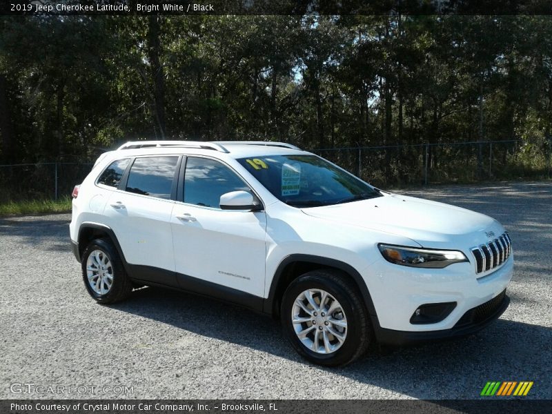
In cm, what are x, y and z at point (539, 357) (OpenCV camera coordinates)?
(213, 121, 438)

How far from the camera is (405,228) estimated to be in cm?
409

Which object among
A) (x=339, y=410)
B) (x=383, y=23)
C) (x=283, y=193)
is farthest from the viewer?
(x=383, y=23)

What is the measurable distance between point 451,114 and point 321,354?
87.2ft

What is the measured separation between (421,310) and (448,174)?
765 inches

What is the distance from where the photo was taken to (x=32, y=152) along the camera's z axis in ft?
80.0

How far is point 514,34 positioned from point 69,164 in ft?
64.8

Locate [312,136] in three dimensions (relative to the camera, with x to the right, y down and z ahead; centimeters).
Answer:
(192, -368, 2816)

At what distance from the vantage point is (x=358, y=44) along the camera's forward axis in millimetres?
25562

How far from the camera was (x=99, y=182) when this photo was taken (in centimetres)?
630

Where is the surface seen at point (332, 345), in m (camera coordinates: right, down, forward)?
(0.44, 1.08, 4.23)

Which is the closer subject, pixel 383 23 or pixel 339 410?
pixel 339 410

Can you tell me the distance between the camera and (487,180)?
2228 cm

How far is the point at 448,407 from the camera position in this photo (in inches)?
143

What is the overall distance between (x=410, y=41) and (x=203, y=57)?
981 centimetres

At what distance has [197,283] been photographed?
5.08 m

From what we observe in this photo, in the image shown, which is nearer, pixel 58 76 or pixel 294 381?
pixel 294 381

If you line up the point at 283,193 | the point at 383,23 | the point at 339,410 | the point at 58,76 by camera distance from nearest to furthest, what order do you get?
the point at 339,410, the point at 283,193, the point at 58,76, the point at 383,23

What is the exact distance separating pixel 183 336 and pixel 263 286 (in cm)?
102

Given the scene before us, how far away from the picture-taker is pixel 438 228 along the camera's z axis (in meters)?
4.14

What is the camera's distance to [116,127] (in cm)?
2370

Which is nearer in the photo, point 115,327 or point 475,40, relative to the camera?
point 115,327

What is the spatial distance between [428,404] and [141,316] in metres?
3.16
